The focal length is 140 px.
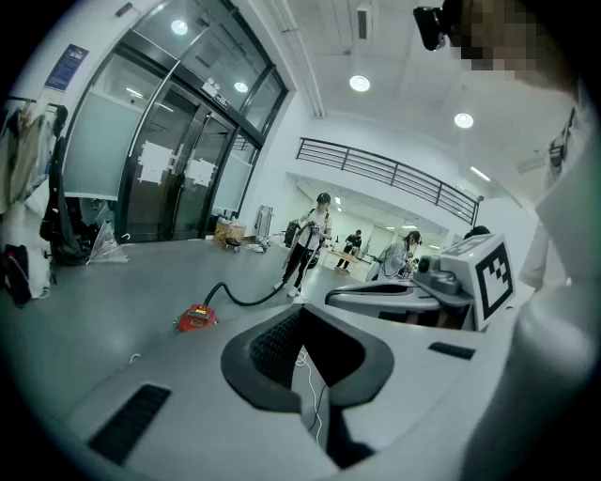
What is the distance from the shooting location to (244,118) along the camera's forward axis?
2.31m

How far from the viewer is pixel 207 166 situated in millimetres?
2167

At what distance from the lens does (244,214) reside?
3.41 metres

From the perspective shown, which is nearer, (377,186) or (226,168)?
(226,168)

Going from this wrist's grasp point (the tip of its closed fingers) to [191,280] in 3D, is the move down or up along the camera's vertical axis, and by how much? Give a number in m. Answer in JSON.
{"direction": "down", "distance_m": 0.470}

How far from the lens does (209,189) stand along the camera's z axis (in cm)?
243.2

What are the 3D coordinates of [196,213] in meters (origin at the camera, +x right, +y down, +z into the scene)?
(-2.040, -0.466, 2.369)

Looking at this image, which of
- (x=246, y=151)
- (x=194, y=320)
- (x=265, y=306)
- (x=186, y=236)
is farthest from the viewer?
(x=246, y=151)

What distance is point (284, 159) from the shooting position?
3.84 m

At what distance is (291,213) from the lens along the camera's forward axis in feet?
21.13

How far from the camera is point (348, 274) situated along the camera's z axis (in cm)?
416.5

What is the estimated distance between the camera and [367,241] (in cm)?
762.9

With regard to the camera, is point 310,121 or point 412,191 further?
point 310,121

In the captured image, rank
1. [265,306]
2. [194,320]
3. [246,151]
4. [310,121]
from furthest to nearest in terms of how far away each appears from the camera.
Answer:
[310,121] → [246,151] → [265,306] → [194,320]

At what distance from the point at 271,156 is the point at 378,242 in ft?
24.06

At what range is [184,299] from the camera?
1133mm

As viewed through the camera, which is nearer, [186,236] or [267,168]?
[186,236]

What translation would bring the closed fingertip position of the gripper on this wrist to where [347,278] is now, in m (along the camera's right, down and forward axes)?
(1.285, 1.096, 3.686)

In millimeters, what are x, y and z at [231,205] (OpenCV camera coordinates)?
(-1696, -784, 3172)

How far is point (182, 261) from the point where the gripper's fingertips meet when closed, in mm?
2360

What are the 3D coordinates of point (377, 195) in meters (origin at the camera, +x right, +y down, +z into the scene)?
(2.038, -1.137, 3.507)

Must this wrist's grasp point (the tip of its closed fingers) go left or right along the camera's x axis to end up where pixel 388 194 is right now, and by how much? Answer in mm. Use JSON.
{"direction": "right", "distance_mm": 2333}

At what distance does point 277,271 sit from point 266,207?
207.0 centimetres

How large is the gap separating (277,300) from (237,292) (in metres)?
0.54

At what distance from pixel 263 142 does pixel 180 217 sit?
2.60m

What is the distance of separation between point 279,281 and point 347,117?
514.5cm

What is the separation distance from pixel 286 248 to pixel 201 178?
308.9 centimetres
